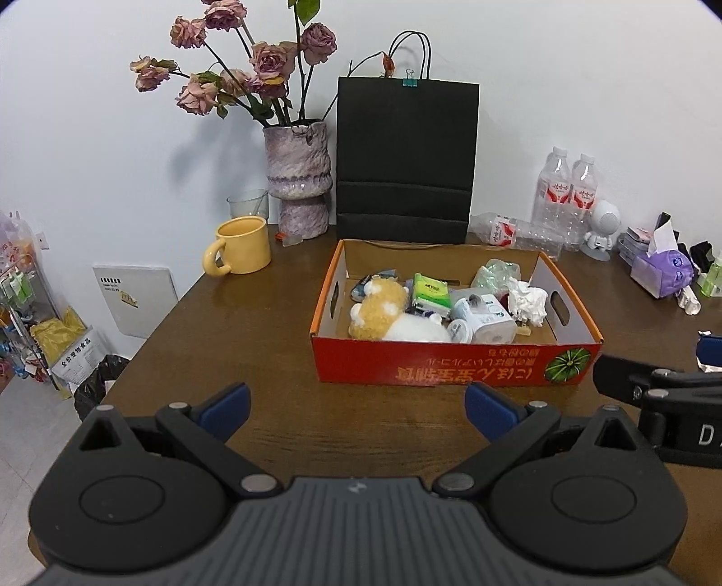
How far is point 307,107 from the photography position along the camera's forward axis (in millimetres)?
635

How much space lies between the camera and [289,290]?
1.773 feet

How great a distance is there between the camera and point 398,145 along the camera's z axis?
560mm

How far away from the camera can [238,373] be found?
391mm

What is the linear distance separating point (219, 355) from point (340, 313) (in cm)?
18.0

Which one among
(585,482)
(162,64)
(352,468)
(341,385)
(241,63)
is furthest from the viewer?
(241,63)

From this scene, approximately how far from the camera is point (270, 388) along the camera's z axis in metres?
0.373

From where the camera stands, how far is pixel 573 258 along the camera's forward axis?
63.2 centimetres

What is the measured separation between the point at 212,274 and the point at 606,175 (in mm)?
872

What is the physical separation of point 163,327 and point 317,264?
0.958 feet

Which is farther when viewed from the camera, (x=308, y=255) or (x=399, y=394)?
(x=308, y=255)

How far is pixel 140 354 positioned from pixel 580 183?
2.879ft

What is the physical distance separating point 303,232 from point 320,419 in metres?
0.449

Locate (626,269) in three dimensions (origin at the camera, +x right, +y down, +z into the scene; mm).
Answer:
(625, -78, 603)

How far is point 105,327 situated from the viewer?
47.30 inches

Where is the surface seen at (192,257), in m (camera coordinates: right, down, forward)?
(-0.493, -0.134, 0.907)

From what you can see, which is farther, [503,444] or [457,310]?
[457,310]

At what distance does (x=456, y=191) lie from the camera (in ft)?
1.912

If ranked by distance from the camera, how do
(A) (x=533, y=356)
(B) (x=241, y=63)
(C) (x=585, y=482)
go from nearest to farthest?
1. (C) (x=585, y=482)
2. (A) (x=533, y=356)
3. (B) (x=241, y=63)

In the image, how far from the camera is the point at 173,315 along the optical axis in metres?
0.491

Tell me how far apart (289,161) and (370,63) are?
0.268 metres

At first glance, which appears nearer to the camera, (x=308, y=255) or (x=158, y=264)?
(x=308, y=255)

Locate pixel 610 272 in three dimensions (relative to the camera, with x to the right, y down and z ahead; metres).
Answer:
(0.553, -0.066, 0.589)
